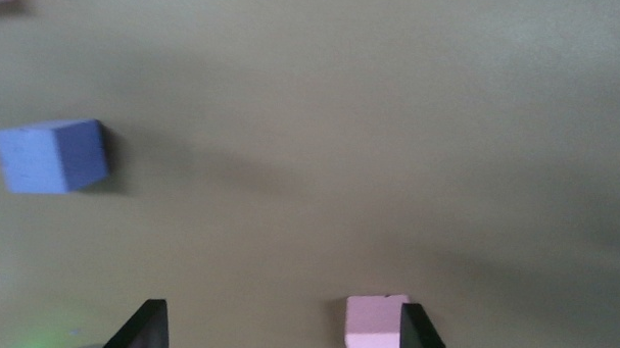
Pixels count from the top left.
shift to point the fingers at the blue block near (53, 157)	213 mm left, then 60 mm up
the blue block near (53, 157) forward offset from fingertips along the tool axis	184 mm
lateral correction for the light pink block near (373, 315)	Right
TCP approach distance the light pink block near (373, 315)	201 mm
